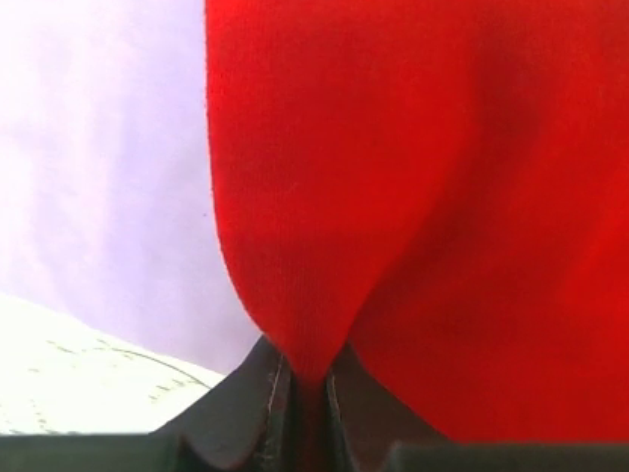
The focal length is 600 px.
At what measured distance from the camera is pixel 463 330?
16.3 centimetres

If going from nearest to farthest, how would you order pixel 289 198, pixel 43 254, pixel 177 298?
pixel 289 198
pixel 177 298
pixel 43 254

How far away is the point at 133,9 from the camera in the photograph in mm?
216

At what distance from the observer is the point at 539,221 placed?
156mm

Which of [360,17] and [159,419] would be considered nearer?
[360,17]

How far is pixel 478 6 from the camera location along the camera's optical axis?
14.4 centimetres

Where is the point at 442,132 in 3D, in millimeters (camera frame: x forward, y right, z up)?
(145, 31, 25)

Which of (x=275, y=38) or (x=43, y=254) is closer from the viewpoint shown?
(x=275, y=38)

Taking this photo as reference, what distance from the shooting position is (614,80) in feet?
0.482

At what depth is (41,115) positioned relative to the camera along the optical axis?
24.7 centimetres

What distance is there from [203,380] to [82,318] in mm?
62

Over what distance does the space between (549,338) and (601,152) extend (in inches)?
2.00

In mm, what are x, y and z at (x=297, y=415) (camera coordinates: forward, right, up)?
(114, -3, -35)

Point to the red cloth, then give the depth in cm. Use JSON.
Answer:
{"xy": [490, 167], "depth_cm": 15.3}

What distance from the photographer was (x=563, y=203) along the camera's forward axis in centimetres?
15.5

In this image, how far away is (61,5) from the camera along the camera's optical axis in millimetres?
233

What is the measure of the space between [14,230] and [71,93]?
7.6 cm

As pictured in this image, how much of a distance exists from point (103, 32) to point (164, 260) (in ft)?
0.291
